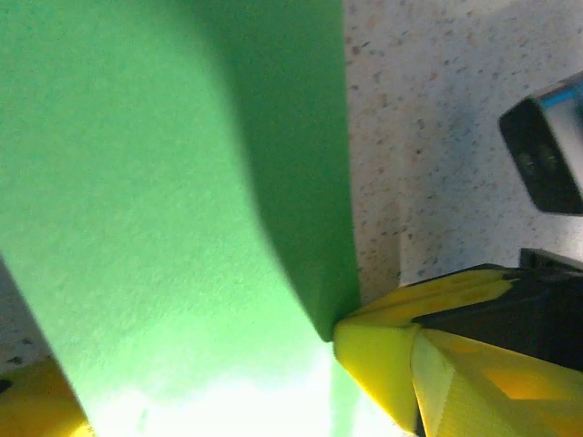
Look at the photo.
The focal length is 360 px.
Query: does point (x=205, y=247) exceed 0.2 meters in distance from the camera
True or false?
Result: false
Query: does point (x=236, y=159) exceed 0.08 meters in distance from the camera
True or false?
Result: true
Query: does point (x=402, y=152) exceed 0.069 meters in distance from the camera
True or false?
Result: true
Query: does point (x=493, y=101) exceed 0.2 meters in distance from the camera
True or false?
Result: false
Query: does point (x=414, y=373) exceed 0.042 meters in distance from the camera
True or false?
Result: true
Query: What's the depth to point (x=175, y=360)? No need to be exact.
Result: 9 centimeters or so.
